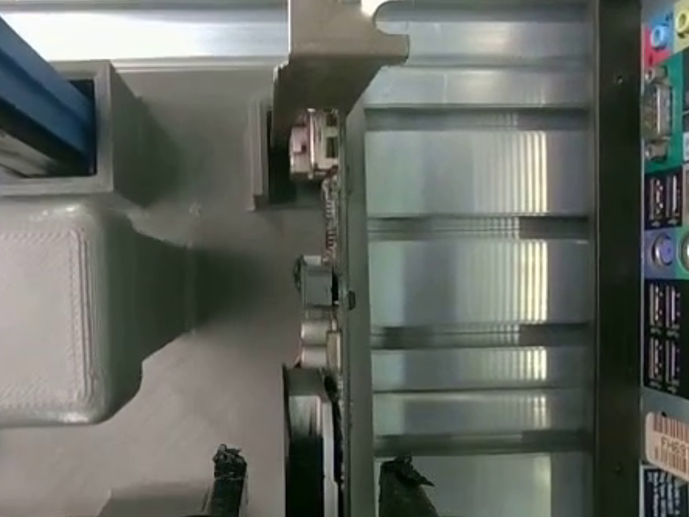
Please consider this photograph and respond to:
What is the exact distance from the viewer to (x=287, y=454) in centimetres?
14.0

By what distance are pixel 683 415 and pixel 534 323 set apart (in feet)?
0.18

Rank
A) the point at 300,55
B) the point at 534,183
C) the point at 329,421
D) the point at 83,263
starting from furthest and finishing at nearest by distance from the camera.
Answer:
the point at 534,183 > the point at 329,421 > the point at 300,55 > the point at 83,263

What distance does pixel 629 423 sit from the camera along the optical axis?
0.22 m

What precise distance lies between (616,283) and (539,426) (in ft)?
0.19

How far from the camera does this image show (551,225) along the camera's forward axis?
233 millimetres

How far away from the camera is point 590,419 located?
0.737 feet

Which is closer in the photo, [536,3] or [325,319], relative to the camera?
[325,319]

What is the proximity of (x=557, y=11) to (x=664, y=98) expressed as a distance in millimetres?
55

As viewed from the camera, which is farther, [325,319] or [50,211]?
[325,319]

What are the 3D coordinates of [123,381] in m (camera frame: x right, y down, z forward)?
(-0.029, 0.016, 0.078)

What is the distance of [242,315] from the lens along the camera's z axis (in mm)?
214

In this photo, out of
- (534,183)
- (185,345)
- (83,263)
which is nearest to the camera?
(83,263)

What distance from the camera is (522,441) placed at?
230mm

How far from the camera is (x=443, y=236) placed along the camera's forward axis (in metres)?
0.23

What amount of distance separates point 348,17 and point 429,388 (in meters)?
0.16

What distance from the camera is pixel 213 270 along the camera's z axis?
21.2cm

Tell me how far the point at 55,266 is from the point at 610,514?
0.21m

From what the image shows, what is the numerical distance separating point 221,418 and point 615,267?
14.6cm

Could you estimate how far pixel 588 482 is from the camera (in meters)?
0.23

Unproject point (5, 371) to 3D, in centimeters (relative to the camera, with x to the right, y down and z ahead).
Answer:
(-4.1, 1.4, 7.0)

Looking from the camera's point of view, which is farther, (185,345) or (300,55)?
(185,345)

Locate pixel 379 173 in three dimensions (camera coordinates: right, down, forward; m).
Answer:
(0.012, -0.031, 0.227)
